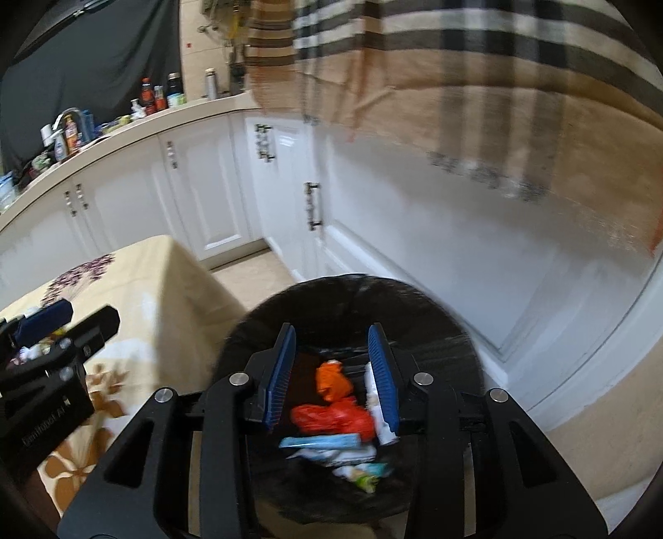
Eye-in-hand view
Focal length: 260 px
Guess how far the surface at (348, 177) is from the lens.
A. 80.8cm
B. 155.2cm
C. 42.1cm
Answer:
C
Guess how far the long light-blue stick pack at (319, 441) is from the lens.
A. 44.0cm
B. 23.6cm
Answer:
B
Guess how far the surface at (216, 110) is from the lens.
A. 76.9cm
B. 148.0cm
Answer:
A
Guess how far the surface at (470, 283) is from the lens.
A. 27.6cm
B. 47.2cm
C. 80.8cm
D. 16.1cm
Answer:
A
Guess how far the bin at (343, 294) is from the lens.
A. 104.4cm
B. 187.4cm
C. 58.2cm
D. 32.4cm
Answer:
D
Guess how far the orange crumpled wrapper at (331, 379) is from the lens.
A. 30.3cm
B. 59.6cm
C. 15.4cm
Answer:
A
